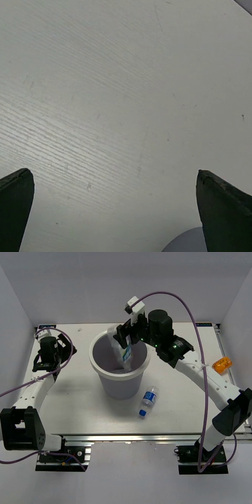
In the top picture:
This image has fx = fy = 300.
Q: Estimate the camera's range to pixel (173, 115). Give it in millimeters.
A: 385 millimeters
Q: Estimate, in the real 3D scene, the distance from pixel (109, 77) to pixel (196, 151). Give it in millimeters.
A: 152 millimeters
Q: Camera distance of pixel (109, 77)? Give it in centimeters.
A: 35.4 centimeters
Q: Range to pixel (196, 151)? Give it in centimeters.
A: 39.3 centimeters
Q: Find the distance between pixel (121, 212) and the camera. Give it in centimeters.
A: 33.2 centimeters
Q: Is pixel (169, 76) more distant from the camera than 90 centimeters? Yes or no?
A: No
